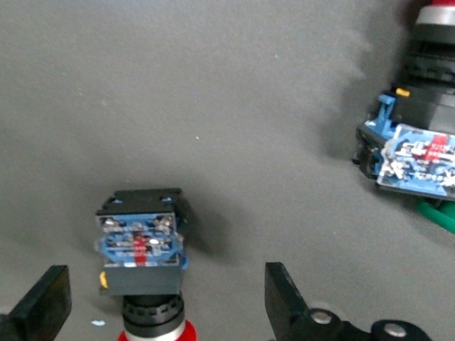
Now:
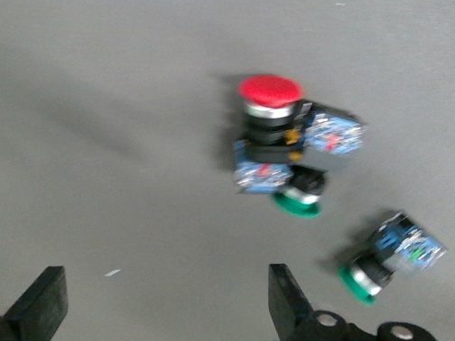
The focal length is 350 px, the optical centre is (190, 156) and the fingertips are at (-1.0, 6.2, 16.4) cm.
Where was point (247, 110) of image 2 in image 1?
[421, 20]
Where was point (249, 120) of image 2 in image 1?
[418, 44]
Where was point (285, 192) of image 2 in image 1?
out of view
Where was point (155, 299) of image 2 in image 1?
out of view
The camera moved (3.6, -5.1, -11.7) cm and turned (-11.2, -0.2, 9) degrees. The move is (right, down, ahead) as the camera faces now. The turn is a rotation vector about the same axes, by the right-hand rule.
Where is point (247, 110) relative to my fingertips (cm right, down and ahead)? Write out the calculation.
In image 1: (421, 20)
Lens distortion: small
With the camera's turn undone = (421, 20) rotated by (11.2, 0.2, -9) degrees = (417, -107)
Shift in y = -107 - 110 = -217 px
Pixels from centre = -107 - 156 = -263 px
Depth = (focal length · move down - pixels from centre · move ahead) / shift = (350 · (-5.1) - (-263) · (-11.7)) / (-217) = (-1785 - 3077.1) / (-217) = -4862.1 / (-217) = 22.4 cm
Right of the camera = (x - centre x) · depth / focal length = (247 - 190) · 22.4 / 350 = 3.6 cm
Down from the camera = (y - centre y) · depth / focal length = (110 - 156) · 22.4 / 350 = -2.9 cm
Offset = (right, down, depth) - fingertips = (3.6, -2.9, 22.4) - (-1.0, 6.2, 16.4) = (4.6, -9.1, 6.0) cm
Would the fingertips close on that exact spot? no
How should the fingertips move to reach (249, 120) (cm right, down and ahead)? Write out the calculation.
In image 1: (418, 44)
Lens distortion: small
With the camera's turn undone = (418, 44) rotated by (11.2, 0.2, -9) degrees = (415, -77)
Shift in y = -77 - 120 = -197 px
Pixels from centre = -77 - 156 = -233 px
Depth = (focal length · move down - pixels from centre · move ahead) / shift = (350 · (-5.1) - (-233) · (-11.7)) / (-197) = (-1785 - 2726.1) / (-197) = -4511.1 / (-197) = 22.9 cm
Right of the camera = (x - centre x) · depth / focal length = (249 - 190) · 22.9 / 350 = 3.9 cm
Down from the camera = (y - centre y) · depth / focal length = (120 - 156) · 22.9 / 350 = -2.4 cm
Offset = (right, down, depth) - fingertips = (3.9, -2.4, 22.9) - (-1.0, 6.2, 16.4) = (4.9, -8.6, 6.5) cm
Would the fingertips close on that exact spot? no
